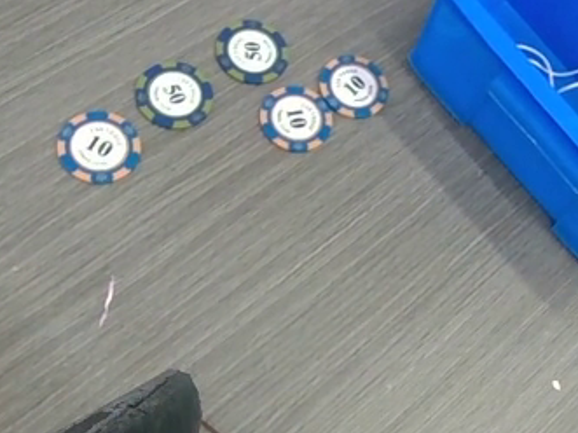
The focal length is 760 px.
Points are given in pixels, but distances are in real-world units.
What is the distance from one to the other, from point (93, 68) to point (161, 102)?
0.129 feet

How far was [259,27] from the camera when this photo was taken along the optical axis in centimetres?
45.8

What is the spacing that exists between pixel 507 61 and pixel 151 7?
0.20 m

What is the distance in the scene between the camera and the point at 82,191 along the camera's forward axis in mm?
415

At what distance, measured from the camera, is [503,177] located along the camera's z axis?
442mm

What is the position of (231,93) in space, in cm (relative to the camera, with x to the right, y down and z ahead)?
(-2.9, -6.7, 44.3)

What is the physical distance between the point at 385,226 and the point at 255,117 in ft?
0.31

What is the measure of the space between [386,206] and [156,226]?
12.3cm

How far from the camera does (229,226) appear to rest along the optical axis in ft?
1.36

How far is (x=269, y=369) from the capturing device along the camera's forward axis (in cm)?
39.0

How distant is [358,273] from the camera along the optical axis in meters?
0.41

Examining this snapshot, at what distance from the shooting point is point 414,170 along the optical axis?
43.8 cm

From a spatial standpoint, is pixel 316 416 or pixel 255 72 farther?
pixel 255 72

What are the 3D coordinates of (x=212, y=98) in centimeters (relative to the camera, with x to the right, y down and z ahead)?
(-3.9, -6.4, 44.0)

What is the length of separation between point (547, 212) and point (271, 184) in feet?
0.52

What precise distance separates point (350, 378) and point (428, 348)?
4.6 centimetres

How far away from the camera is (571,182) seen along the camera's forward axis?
380 mm

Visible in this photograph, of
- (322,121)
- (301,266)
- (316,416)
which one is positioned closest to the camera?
(316,416)

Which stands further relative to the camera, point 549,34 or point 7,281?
point 549,34

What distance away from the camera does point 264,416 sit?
38.1cm

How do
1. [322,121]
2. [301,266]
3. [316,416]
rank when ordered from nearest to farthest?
[316,416] → [301,266] → [322,121]

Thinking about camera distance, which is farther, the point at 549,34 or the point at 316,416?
the point at 549,34

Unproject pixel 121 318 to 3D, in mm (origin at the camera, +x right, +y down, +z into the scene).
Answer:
(-80, 51, 393)
